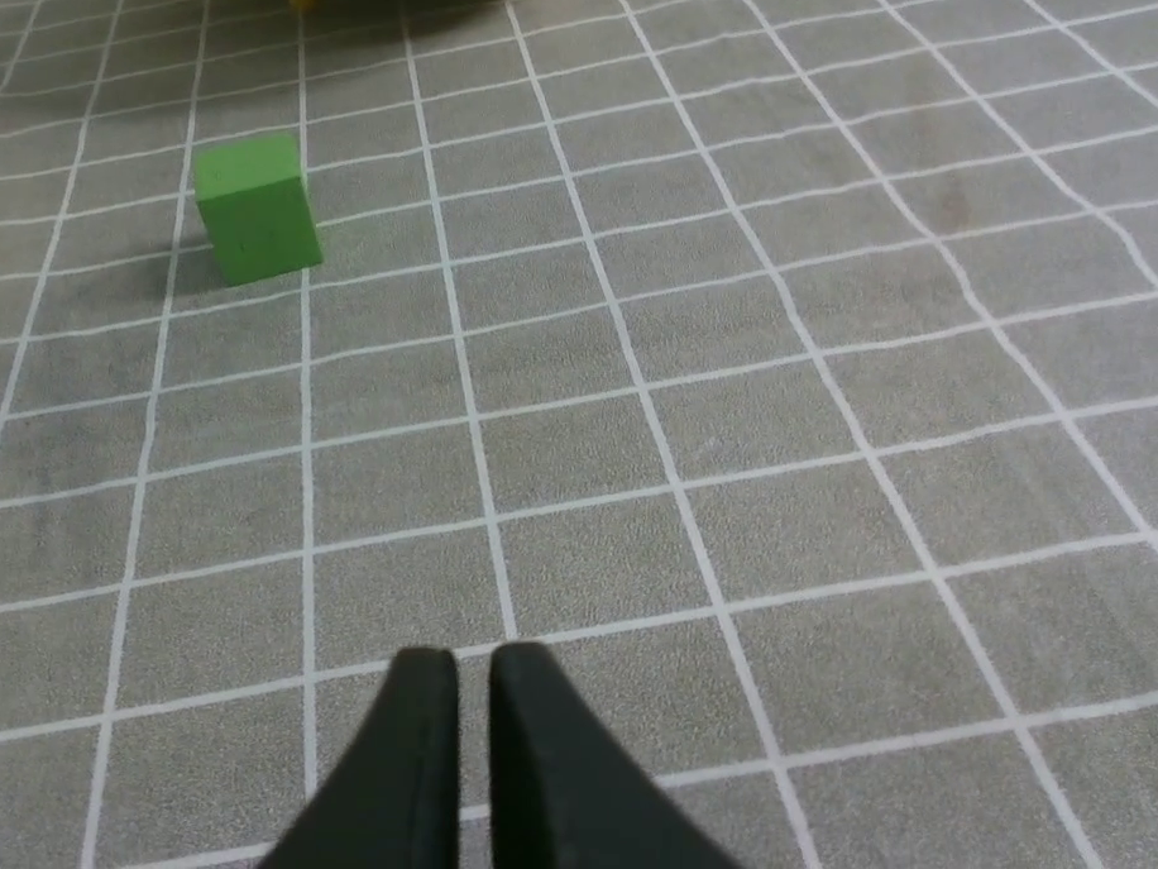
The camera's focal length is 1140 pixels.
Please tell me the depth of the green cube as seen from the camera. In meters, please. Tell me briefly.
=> Roughly 0.383m.
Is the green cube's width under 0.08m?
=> Yes
